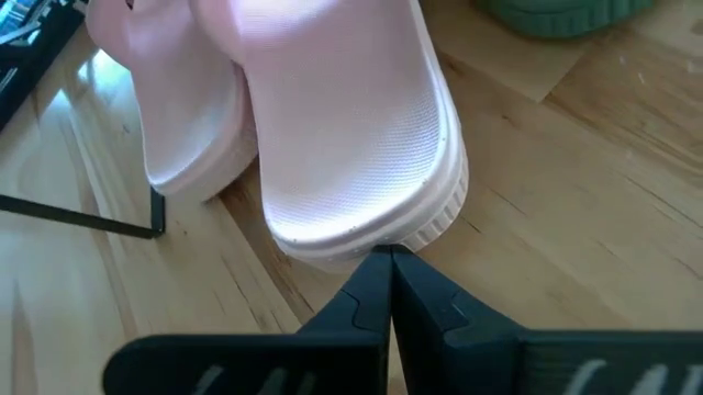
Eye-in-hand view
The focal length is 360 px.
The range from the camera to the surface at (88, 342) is 8.8 inches.
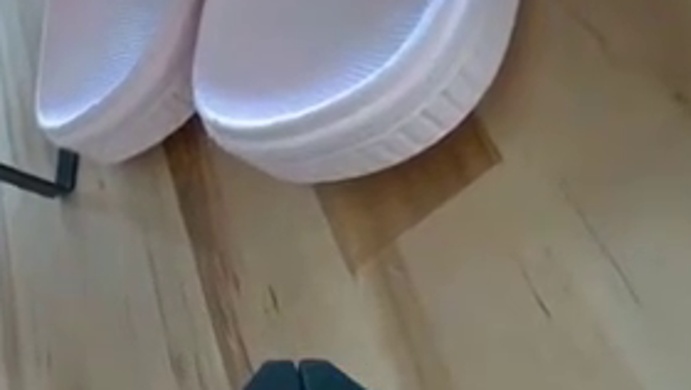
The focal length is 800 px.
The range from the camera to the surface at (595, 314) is 6.1 inches.
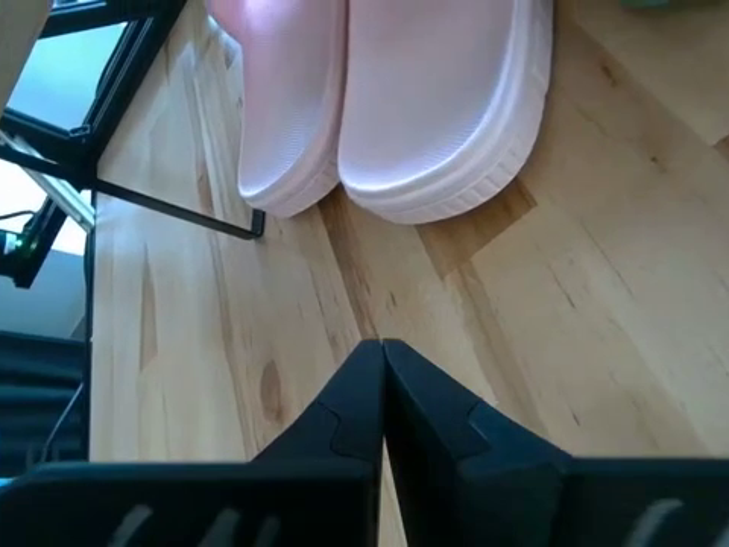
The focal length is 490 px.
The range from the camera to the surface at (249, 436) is 9.8 inches.
